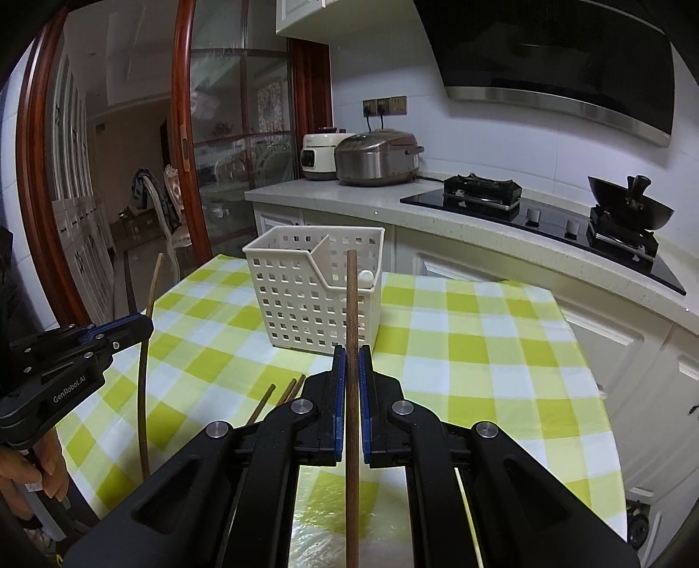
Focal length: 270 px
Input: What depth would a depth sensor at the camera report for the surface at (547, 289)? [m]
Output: approx. 0.450 m
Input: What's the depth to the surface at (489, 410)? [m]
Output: approx. 0.252 m
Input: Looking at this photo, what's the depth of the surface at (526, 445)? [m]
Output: approx. 0.202 m
